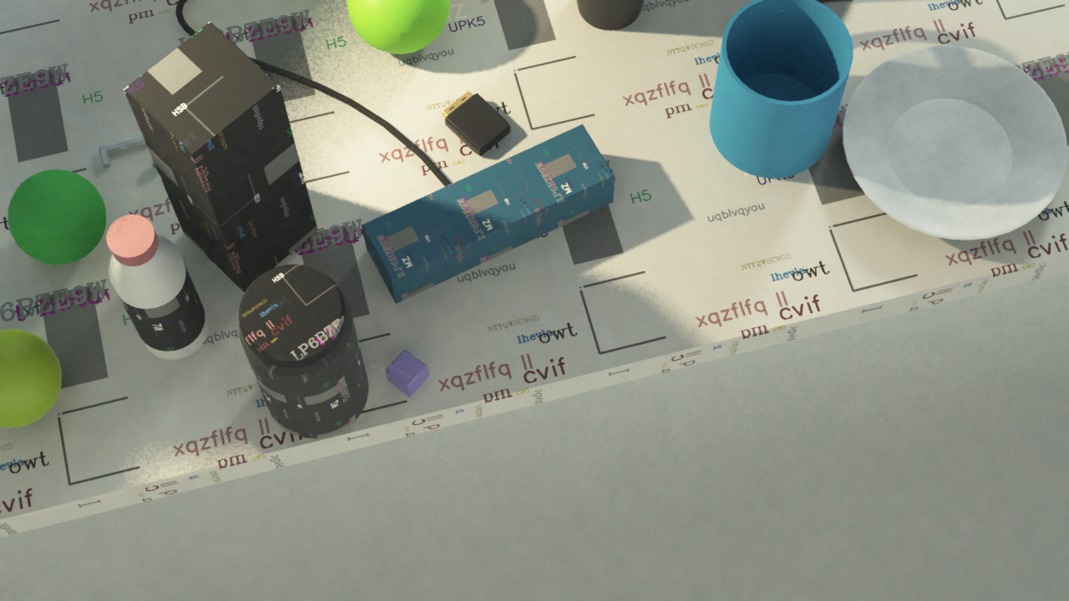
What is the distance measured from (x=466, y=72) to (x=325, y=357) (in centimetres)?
31.7

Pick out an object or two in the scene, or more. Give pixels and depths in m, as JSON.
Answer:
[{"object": "jar", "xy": [304, 351], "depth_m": 1.082}, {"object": "plug", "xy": [475, 123], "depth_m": 1.293}]

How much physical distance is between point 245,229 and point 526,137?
9.10 inches

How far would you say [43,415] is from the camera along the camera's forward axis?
1192mm

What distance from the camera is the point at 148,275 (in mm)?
1125

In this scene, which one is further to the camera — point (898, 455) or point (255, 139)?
point (898, 455)

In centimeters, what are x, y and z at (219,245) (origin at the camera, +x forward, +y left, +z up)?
(120.1, 21.4, 3.7)

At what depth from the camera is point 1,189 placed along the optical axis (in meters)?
1.287

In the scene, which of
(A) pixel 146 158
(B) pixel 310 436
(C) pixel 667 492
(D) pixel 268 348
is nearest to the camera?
(D) pixel 268 348

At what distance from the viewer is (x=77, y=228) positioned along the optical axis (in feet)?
3.984

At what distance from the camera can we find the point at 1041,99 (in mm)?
1288

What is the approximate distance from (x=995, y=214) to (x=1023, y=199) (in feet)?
0.078

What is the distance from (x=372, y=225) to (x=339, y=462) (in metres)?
0.659

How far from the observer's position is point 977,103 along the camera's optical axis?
1305mm

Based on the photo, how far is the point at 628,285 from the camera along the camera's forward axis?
1.251 m

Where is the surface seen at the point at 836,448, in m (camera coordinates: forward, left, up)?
(1.843, -0.314, -0.154)

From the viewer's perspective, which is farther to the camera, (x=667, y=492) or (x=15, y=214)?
(x=667, y=492)

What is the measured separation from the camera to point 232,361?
122.9 centimetres
